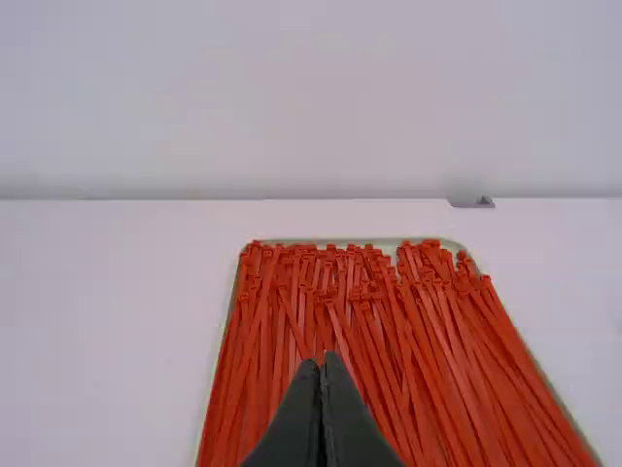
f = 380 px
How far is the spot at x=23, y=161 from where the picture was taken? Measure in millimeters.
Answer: 536 millimeters
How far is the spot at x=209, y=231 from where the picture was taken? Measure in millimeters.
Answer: 486 millimeters
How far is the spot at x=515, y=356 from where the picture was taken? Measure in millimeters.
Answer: 312 millimeters
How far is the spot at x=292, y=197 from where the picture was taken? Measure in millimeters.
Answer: 587 millimeters
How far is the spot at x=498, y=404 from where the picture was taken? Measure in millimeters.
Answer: 280 millimeters
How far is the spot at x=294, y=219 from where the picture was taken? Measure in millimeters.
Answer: 516 millimeters
